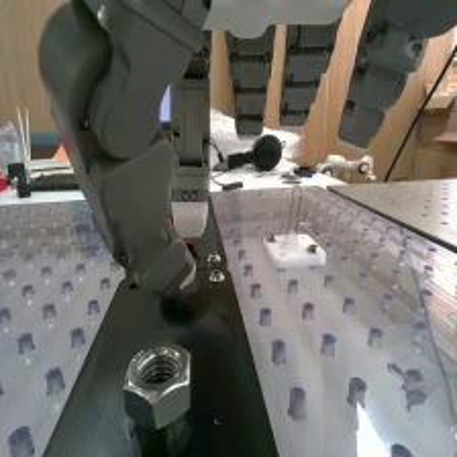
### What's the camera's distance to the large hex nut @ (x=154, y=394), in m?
0.074 meters

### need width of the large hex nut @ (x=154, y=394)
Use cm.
1.8 centimeters

